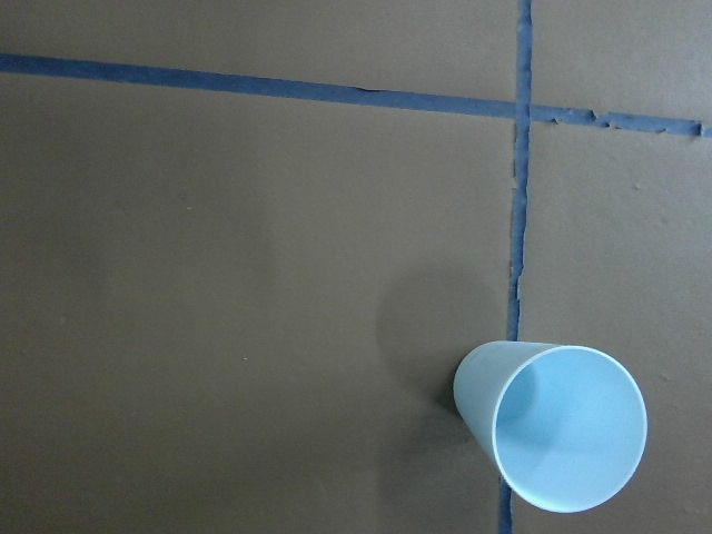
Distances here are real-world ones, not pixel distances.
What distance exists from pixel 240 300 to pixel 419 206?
0.119m

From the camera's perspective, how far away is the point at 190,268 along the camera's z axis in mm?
292

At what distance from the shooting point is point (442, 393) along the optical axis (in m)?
0.316

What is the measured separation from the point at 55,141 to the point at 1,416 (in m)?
0.151

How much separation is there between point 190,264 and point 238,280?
1.10 inches

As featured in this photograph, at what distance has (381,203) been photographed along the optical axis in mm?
307

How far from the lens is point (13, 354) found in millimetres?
278

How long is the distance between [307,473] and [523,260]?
184 millimetres

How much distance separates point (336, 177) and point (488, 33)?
0.424ft

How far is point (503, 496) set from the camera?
1.063 ft

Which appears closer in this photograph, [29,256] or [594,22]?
[29,256]

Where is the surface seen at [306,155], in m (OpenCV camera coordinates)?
(-0.029, -0.067, 0.300)

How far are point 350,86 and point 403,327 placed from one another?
146mm

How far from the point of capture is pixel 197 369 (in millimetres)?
294

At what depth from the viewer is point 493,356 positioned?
0.280 meters

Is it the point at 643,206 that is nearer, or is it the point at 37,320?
the point at 37,320

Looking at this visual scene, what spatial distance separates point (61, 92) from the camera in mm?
278

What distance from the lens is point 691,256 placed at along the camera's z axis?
1.118 feet

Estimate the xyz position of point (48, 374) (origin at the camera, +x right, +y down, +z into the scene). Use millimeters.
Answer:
(-168, 57, 281)

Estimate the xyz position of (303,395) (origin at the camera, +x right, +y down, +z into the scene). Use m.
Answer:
(-0.031, 0.074, 0.304)
